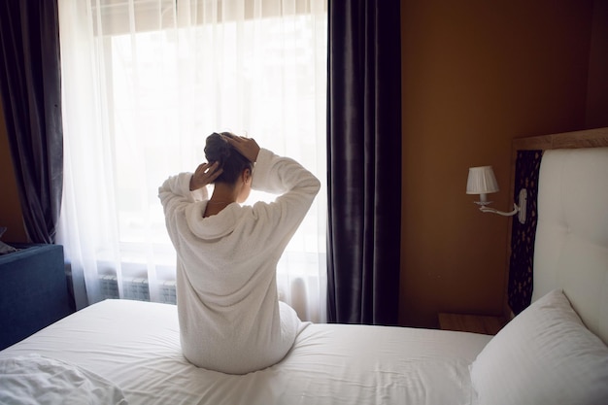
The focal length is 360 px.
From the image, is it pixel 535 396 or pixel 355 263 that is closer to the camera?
pixel 535 396

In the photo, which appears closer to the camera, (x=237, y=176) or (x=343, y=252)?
(x=237, y=176)

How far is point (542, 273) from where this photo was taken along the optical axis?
1.33 meters

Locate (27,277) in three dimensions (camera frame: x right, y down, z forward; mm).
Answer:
(-1760, 476, 2271)

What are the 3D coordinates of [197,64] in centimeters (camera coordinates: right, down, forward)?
(-64, -84, 216)

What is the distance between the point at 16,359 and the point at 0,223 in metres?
2.24

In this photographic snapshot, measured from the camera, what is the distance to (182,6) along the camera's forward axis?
7.05 feet

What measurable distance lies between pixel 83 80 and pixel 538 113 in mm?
2773

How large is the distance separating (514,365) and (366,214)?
1.07 meters

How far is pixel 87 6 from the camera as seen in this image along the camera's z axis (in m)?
2.31

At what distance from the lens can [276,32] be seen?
205 centimetres

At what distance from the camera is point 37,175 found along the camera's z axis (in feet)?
8.23

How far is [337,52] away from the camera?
191 centimetres

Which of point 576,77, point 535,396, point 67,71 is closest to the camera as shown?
point 535,396

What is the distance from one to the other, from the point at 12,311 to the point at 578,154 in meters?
2.96

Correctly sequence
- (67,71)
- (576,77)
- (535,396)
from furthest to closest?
(67,71) → (576,77) → (535,396)

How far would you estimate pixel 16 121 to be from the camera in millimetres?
2459

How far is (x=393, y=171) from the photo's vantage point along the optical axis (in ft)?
6.29

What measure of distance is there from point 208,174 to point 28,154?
196 cm

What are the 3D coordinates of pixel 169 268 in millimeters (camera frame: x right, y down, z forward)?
(-917, 450, 2432)

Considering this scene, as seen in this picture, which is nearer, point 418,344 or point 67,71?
point 418,344

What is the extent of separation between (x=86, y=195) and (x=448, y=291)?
8.08 ft

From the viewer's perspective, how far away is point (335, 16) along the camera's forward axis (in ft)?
6.23
